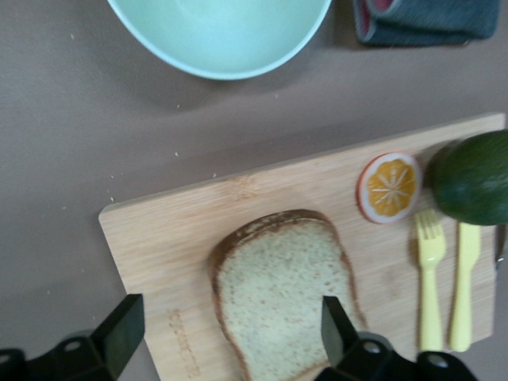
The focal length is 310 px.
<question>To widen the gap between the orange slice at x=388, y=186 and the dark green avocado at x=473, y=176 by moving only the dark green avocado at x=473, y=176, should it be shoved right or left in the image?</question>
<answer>Right</answer>
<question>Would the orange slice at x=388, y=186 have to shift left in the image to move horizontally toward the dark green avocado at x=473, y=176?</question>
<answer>No</answer>
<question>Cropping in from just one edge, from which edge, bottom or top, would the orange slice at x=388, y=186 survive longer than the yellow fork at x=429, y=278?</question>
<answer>Bottom</answer>
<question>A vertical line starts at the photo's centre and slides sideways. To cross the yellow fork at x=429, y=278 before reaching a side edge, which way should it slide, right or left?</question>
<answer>Right</answer>
